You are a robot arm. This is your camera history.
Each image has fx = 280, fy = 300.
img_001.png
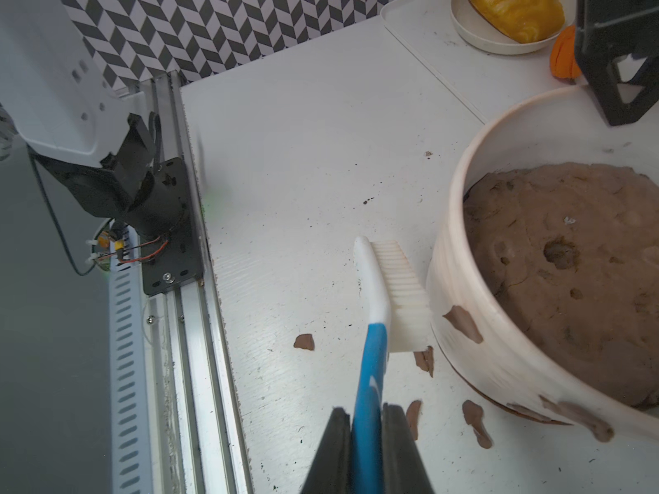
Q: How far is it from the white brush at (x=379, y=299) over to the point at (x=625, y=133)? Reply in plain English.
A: That's roughly 0.222m.
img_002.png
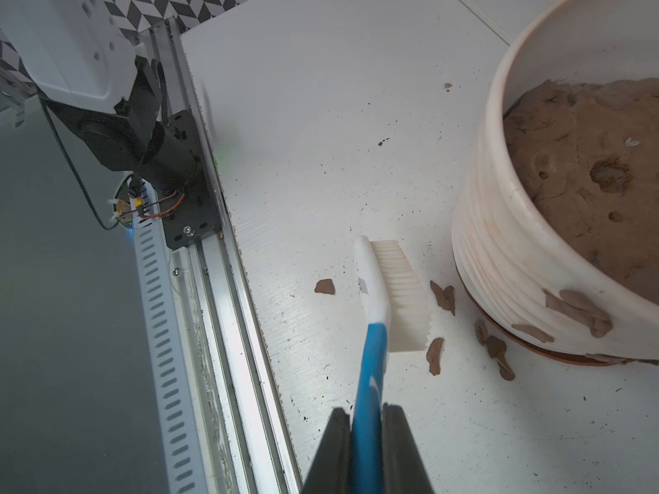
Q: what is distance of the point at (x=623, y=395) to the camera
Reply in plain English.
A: Estimated at 0.224m.
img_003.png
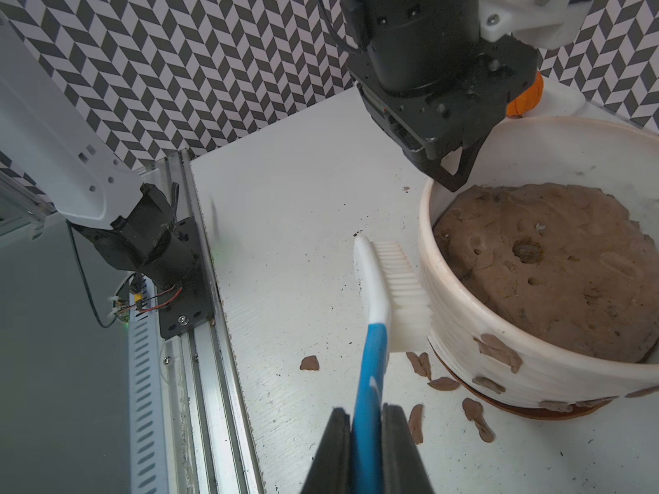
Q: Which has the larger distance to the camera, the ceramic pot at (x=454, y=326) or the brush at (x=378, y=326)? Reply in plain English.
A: The ceramic pot is more distant.
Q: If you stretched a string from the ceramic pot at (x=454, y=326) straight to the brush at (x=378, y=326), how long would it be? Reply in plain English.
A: About 0.111m, straight-line.
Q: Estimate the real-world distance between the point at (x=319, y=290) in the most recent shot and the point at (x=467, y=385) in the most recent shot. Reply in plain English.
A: That's roughly 0.197m.
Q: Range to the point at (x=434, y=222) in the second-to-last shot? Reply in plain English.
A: Somewhere near 0.302m.
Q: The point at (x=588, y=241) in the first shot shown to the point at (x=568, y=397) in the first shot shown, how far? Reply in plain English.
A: Roughly 0.118m in a straight line.
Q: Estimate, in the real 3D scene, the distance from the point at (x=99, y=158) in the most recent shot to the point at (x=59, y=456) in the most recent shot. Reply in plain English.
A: 0.309m
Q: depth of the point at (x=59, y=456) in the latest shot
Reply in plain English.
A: Maybe 0.320m.
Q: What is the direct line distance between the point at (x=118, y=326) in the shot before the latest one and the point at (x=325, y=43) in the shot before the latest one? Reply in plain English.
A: Around 0.443m, point to point.
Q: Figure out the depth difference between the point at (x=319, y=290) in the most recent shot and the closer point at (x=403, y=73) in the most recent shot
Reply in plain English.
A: I'd say 0.219m.
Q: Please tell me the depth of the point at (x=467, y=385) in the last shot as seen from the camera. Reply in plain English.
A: The point at (x=467, y=385) in the last shot sits about 0.274m away.
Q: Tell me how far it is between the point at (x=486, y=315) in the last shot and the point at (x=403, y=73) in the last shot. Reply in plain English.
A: The distance is about 0.132m.
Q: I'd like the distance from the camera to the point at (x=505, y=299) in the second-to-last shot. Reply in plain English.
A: Approximately 0.161m.
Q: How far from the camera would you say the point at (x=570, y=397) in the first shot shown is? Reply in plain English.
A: About 0.115m from the camera.
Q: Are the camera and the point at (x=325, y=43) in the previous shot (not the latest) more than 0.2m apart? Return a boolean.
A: true
